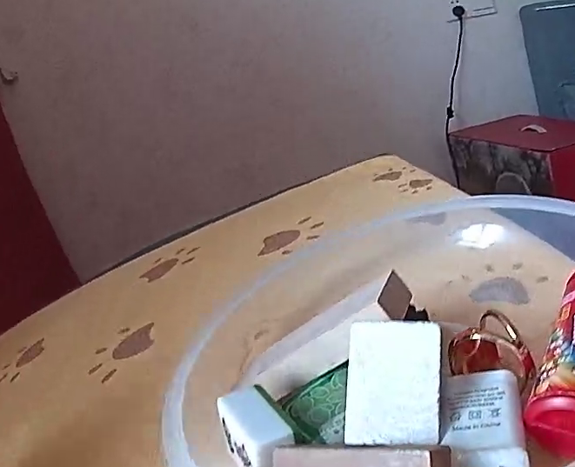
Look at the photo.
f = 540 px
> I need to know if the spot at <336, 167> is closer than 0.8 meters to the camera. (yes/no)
no
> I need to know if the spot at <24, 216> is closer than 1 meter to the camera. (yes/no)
no
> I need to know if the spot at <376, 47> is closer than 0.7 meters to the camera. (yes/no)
no
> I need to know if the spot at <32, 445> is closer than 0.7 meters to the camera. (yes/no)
yes
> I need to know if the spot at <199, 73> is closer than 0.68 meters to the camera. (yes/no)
no
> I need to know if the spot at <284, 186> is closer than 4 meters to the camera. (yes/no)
yes
